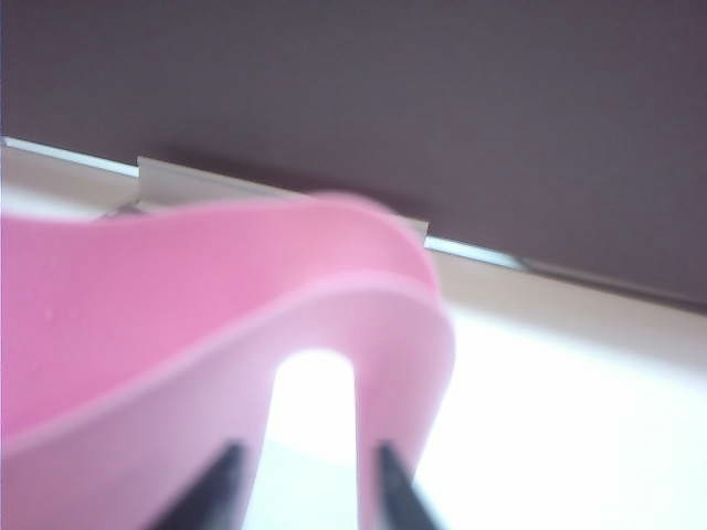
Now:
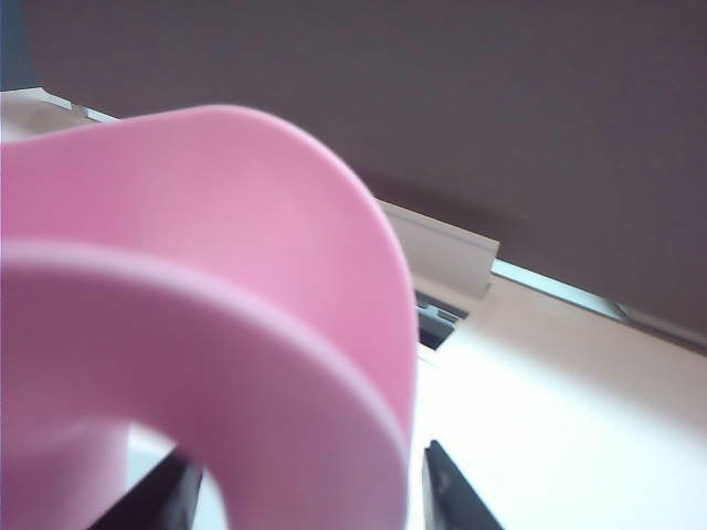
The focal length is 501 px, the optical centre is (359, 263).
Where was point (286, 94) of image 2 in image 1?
[226, 113]
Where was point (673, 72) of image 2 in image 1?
[541, 81]
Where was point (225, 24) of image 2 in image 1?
[159, 53]
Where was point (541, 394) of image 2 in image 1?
[477, 335]
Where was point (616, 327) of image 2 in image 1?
[522, 276]
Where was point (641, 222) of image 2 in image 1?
[531, 194]
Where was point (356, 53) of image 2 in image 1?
[289, 76]
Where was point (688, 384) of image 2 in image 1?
[578, 311]
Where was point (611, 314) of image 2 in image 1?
[517, 266]
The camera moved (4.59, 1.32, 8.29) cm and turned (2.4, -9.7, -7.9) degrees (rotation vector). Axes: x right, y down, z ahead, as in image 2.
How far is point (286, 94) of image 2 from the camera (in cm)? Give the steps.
Same point in image 1: (226, 113)
Lens distortion: small
Without the rotation = (226, 113) rotated by (-2.4, 9.7, 7.9) degrees = (334, 129)
Shift in x = 334 - 286 = 48 px
Pixels from centre = 334 - 359 = -25 px
Depth = (focal length * move right - pixels from centre * move ahead) / shift = (501 * 4.59 - (-25) * 8.29) / 48 = (2299.59 - (-207.25)) / 48 = 2506.84 / 48 = 52.2 cm
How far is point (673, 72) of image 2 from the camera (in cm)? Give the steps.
Same point in image 1: (541, 81)
Lens distortion: small
Without the rotation = (541, 81) rotated by (-2.4, 9.7, 7.9) degrees = (665, 125)
Shift in y = 125 - 72 = 53 px
Pixels from centre = 125 - 263 = -138 px
Depth = (focal length * move down - pixels from centre * move ahead) / shift = (501 * 1.32 - (-138) * 8.29) / 53 = (661.32 - (-1144.02)) / 53 = 1805.34 / 53 = 34.1 cm
